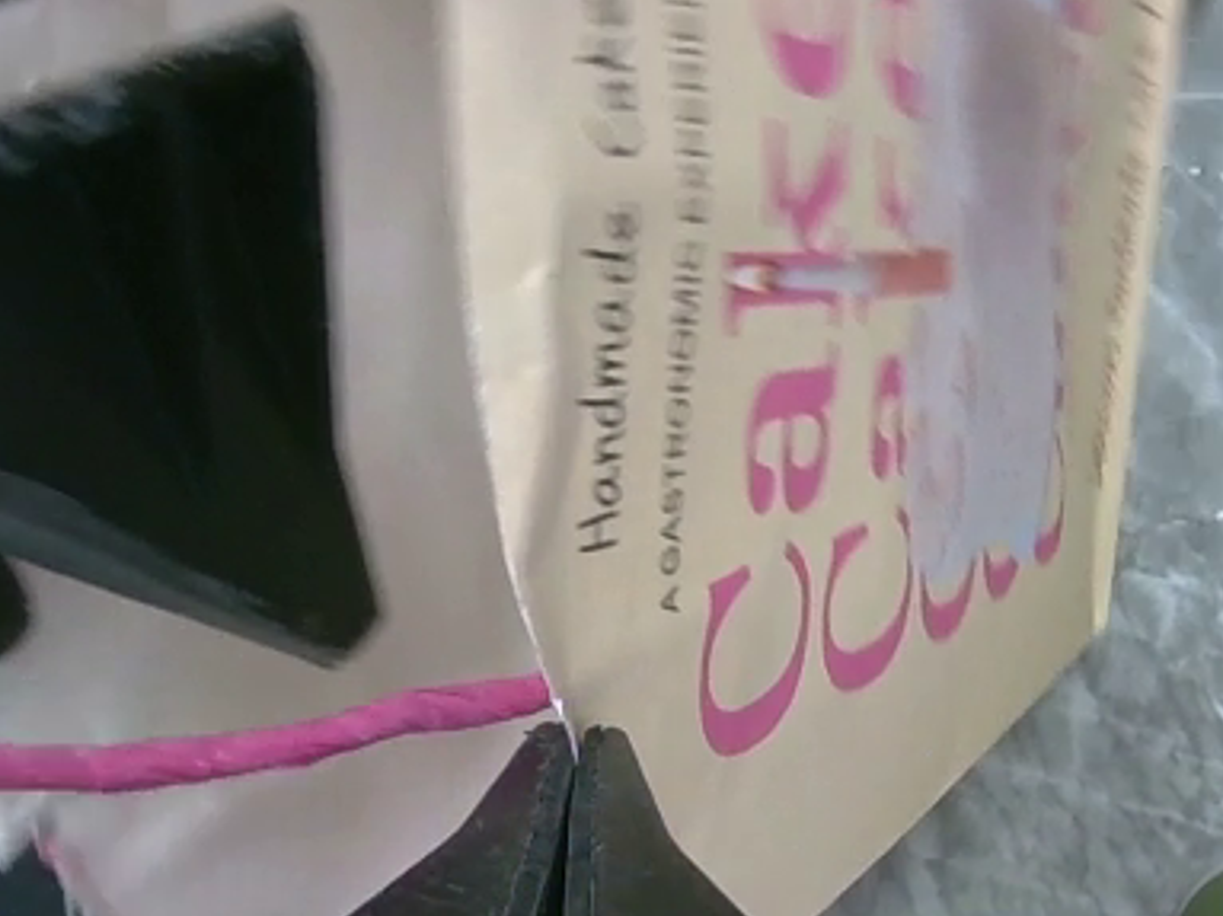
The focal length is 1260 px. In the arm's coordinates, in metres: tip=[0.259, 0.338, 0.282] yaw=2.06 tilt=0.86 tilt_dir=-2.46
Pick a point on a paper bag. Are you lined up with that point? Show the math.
Paper bag: at (745, 164)
Going straight down, the gripper lands at: (796, 625)
Gap right in the image: about 0.019 m (measured parallel to the ground, though from here the point appears left of the landing spot)
Gap up in the image: about 0.069 m
Image right, in the arm's axes = (cos(yaw), sin(yaw)) = (cos(2.06), sin(2.06)) = (-0.470, 0.883)
Image up, in the arm's axes = (-sin(yaw), cos(yaw)) = (-0.883, -0.470)
Move = gap right * image right + gap up * image up = 0.019 * (-0.470, 0.883) + 0.069 * (-0.883, -0.470) = (-0.070, -0.016) m
Target = tip + move = (0.259, 0.338) + (-0.070, -0.016) = (0.189, 0.322) m
Distance to move = sqrt((-0.070)^2 + (-0.016)^2) = 0.072 m
Lined up (within 0.02 m)? 0.072 >= 0.02, so no
